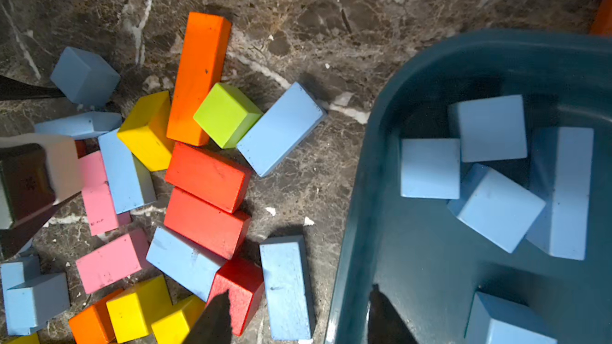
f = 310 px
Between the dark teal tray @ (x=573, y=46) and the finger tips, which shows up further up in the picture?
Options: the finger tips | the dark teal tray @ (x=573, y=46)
the dark teal tray @ (x=573, y=46)
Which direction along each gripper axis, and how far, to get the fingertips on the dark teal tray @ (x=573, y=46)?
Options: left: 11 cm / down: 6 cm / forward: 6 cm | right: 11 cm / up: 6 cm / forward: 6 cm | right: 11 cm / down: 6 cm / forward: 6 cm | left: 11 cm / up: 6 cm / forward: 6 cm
right: 11 cm / up: 6 cm / forward: 6 cm
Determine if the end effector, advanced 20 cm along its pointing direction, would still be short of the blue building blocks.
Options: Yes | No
No
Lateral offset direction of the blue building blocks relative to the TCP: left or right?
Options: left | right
right
